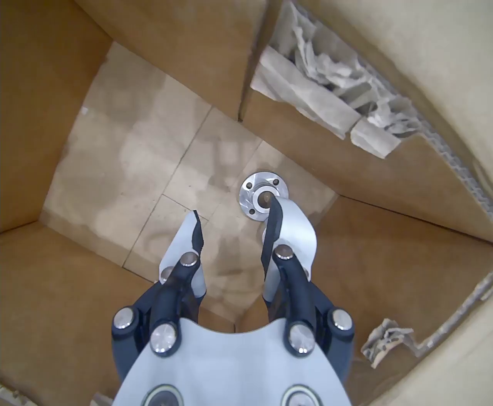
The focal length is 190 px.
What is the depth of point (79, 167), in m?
0.204
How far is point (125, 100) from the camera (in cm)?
19.0
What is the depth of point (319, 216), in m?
0.231
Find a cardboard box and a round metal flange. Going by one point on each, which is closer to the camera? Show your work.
Cardboard box: pixel (57, 268), depth ≈ 18.5 cm
Round metal flange: pixel (253, 191), depth ≈ 21.6 cm
Comparison: 18.5 < 21.6
Closer to the camera: cardboard box
